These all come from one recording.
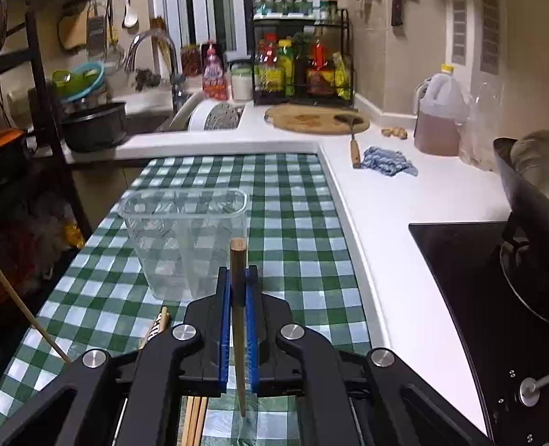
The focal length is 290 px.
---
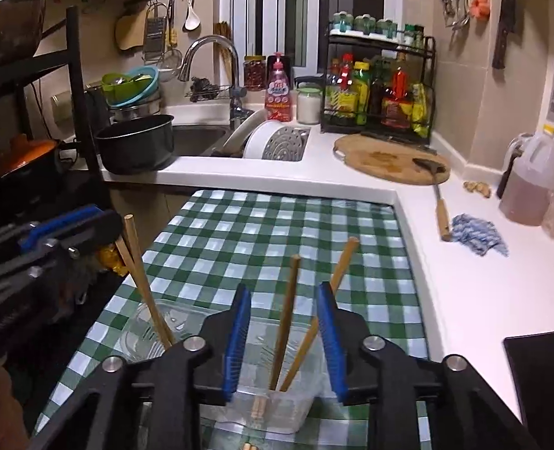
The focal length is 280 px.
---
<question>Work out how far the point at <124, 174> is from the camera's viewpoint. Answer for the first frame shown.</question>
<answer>32.3 in.</answer>
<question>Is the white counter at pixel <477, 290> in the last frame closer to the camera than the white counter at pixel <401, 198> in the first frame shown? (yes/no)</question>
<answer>Yes.</answer>
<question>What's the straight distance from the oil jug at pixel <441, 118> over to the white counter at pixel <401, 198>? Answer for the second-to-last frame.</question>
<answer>12.8 in.</answer>
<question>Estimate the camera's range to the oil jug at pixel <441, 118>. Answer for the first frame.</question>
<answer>25.4 in.</answer>
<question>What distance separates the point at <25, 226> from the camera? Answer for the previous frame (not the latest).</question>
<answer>27.0 in.</answer>
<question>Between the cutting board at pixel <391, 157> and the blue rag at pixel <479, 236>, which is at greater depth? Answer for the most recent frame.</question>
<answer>The cutting board.</answer>
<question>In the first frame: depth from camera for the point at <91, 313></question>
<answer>13.9 in.</answer>
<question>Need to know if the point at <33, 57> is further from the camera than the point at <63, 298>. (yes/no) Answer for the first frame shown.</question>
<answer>Yes.</answer>
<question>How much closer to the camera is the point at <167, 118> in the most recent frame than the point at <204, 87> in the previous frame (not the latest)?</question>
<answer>16.3 in.</answer>
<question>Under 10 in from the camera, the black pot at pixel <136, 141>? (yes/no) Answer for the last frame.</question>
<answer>No.</answer>
